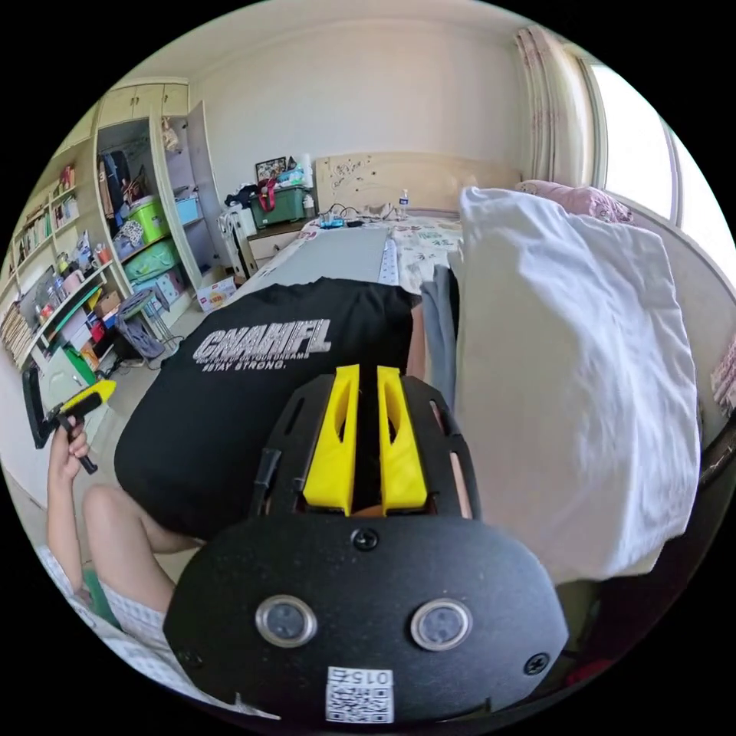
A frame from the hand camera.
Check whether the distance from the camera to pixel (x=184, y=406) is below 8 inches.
no
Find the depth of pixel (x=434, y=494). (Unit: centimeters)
about 6.1 centimeters
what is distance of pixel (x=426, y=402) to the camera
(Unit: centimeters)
about 9.3 centimeters
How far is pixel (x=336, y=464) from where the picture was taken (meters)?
about 0.069 meters
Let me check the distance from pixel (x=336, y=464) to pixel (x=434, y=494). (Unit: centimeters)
about 3.3 centimeters
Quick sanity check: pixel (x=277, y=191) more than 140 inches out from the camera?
no
